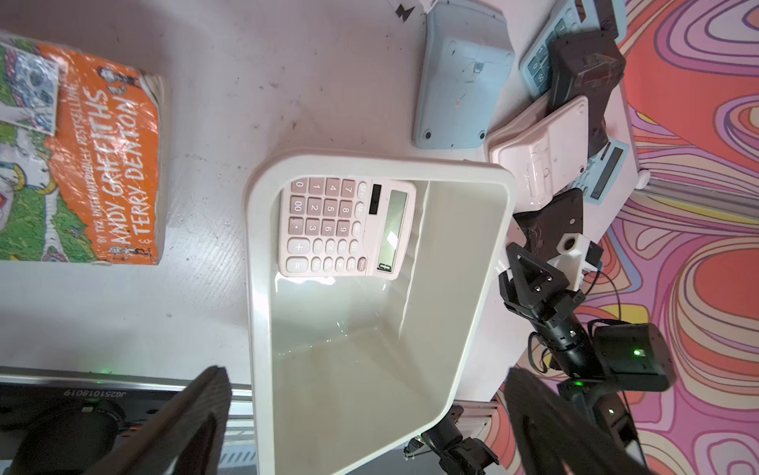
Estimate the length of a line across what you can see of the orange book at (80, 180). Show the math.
Actual size ≈ 12.5 cm
Edges: (78, 262), (84, 53)
Size in pixels = √((84 − 78)² + (262 − 53)²) = 209 px
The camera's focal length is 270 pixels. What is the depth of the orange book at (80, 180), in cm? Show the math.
Depth = focal length × actual size ÷ size in pixels = 270 × 12.5 ÷ 209 = 16.1 cm
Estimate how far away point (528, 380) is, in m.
0.085
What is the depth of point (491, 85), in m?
0.323
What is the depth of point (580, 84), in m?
0.349
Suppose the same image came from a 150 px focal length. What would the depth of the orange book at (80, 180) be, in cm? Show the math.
Depth = focal length × actual size ÷ size in pixels = 150 × 12.5 ÷ 209 = 9.0 cm
